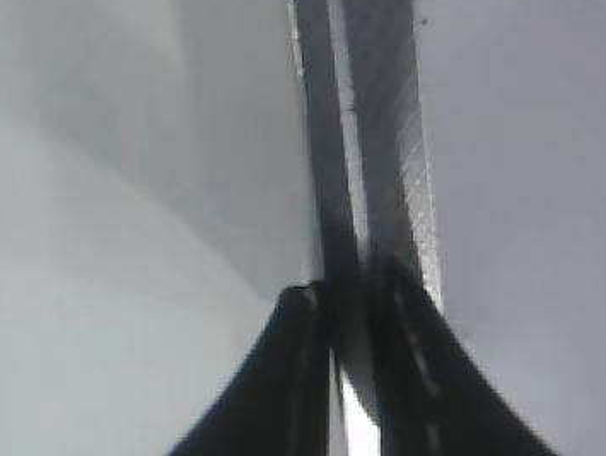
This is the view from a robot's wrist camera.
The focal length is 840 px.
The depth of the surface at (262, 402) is 89 millimetres.
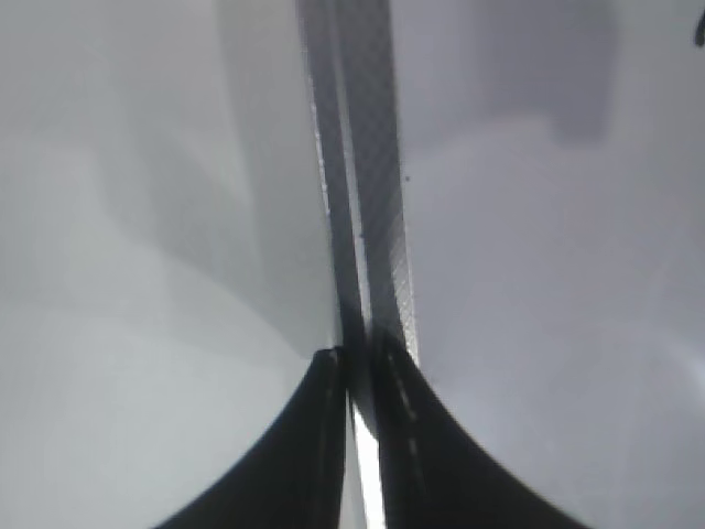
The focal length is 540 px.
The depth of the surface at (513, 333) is 142 millimetres.
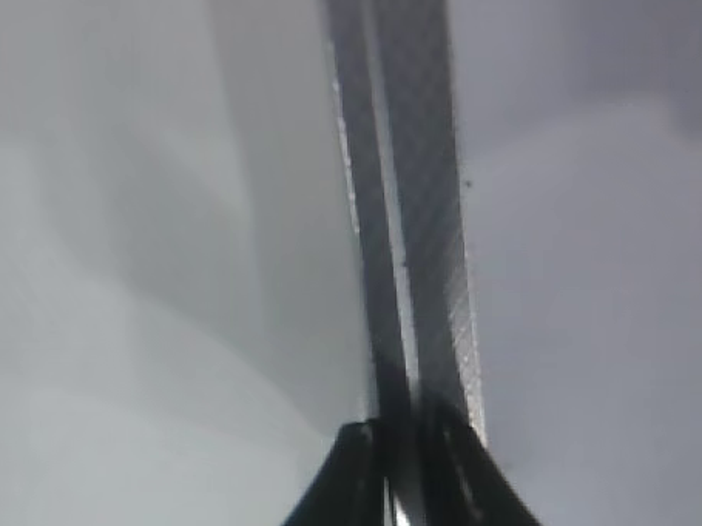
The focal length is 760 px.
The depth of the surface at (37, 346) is 145 millimetres.
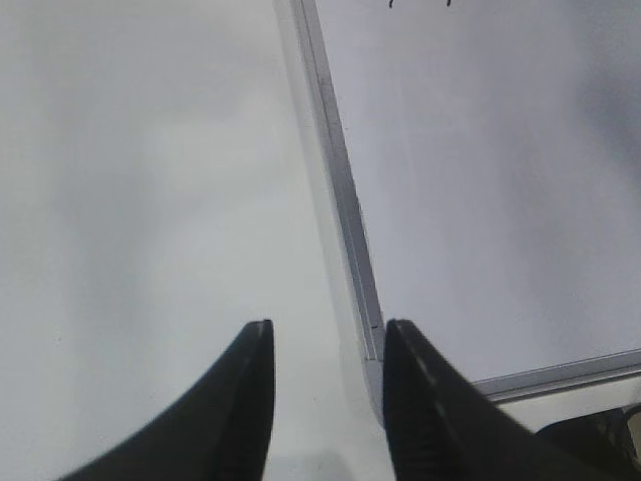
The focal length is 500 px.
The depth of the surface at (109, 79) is 424 millimetres.
